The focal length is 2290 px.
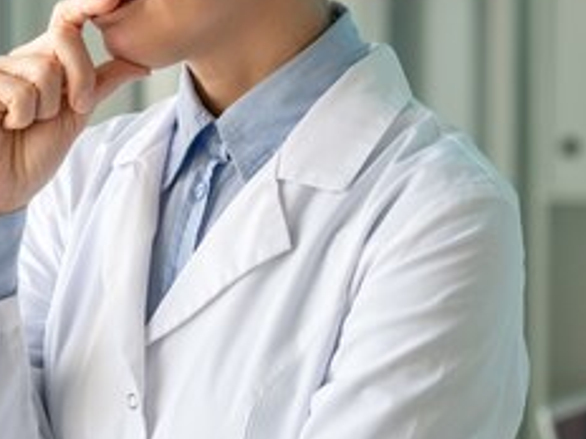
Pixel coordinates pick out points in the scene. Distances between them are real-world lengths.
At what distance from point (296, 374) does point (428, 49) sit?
3048 millimetres

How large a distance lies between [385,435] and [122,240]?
28 cm

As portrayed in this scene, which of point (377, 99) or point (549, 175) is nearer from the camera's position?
point (377, 99)

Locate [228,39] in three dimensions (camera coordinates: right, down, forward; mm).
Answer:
(-42, -119, 1507)

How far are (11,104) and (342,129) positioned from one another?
0.22 m

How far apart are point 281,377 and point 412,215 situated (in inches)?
5.5

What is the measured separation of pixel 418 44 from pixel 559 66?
11.2 inches

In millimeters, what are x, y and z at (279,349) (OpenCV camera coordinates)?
(-9, 85, 1504)

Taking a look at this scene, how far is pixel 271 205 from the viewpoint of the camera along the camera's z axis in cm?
153

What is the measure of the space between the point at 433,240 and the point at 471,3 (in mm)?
3081

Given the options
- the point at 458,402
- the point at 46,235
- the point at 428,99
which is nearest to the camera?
the point at 458,402

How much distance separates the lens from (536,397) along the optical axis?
189 inches

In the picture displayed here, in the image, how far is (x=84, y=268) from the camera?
1.62 m

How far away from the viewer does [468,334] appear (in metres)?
1.43

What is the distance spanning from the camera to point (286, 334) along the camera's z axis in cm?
151

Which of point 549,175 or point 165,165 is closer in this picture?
point 165,165

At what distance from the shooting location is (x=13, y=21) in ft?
9.70

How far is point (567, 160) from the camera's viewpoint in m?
4.59

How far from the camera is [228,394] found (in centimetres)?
151

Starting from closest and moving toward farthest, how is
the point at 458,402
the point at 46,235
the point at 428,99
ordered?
the point at 458,402 → the point at 46,235 → the point at 428,99

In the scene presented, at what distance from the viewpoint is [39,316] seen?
1664 mm

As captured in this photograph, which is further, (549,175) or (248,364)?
(549,175)

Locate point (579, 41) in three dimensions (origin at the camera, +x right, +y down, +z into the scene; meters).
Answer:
(0.56, -0.35, 4.52)
